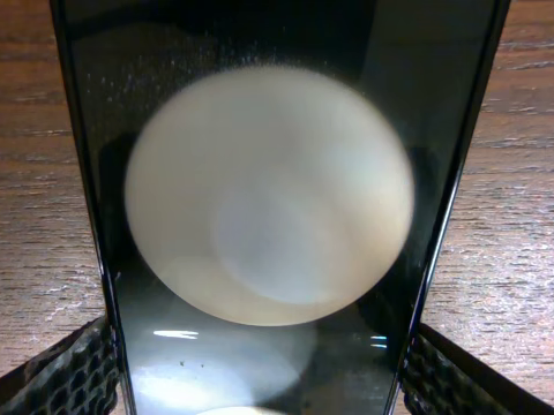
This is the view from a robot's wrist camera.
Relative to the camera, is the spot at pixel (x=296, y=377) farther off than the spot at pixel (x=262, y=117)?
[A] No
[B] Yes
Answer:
[B] Yes
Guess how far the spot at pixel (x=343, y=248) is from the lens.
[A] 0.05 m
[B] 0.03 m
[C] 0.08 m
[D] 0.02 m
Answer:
[C] 0.08 m
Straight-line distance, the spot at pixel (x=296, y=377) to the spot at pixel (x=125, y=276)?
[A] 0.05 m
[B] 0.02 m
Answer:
[A] 0.05 m
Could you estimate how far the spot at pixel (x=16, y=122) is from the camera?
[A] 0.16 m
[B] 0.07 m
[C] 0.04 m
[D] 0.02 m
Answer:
[B] 0.07 m
